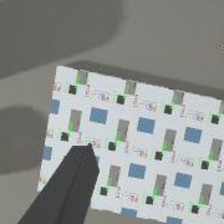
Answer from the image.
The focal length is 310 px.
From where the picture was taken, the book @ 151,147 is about 37.0 centimeters away.
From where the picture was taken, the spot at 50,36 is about 40.2 centimeters away.
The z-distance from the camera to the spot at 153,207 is 37.5 centimeters.
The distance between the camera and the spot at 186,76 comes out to 36.8 centimeters.
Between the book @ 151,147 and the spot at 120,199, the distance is 7.7 centimeters.
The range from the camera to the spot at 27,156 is 42.2 centimeters.
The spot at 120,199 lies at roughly 38.4 centimeters from the camera.
